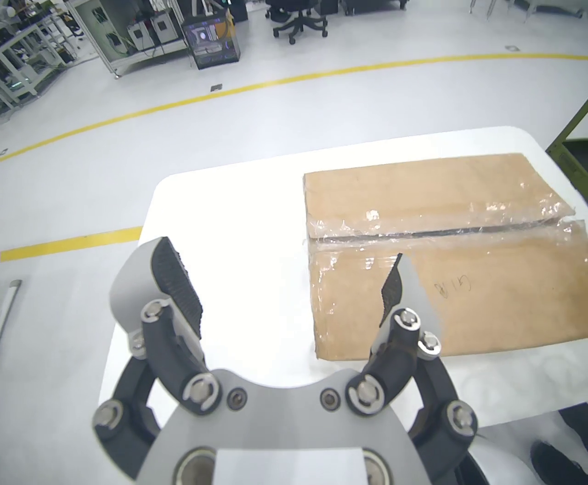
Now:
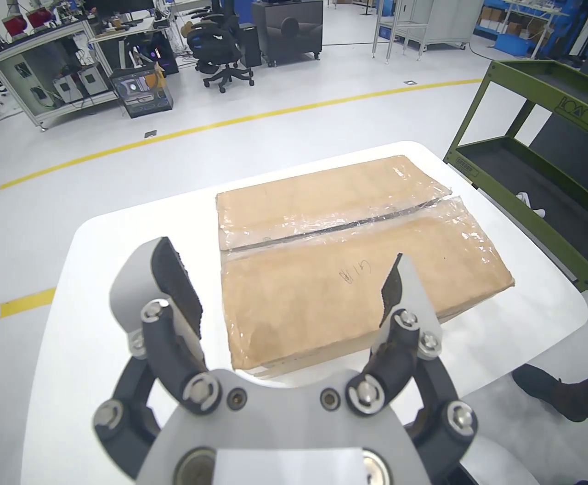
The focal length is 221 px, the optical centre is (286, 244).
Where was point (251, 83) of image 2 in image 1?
[325, 34]
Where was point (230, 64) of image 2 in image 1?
[304, 12]
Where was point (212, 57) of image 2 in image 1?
[284, 3]
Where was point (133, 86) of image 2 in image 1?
[203, 35]
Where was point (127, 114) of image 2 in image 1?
[195, 64]
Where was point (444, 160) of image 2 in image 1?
[547, 155]
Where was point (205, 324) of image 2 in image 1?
[270, 295]
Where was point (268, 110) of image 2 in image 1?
[340, 67]
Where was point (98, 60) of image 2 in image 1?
[170, 6]
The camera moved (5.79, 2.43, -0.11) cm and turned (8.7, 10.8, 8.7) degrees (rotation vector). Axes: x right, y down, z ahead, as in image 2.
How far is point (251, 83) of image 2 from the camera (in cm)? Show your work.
In image 1: (325, 34)
Lens distortion: too large to triangulate
Depth ≈ 252.5 cm
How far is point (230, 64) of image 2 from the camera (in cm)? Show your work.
In image 1: (304, 12)
Lens distortion: too large to triangulate
Depth ≈ 289.6 cm
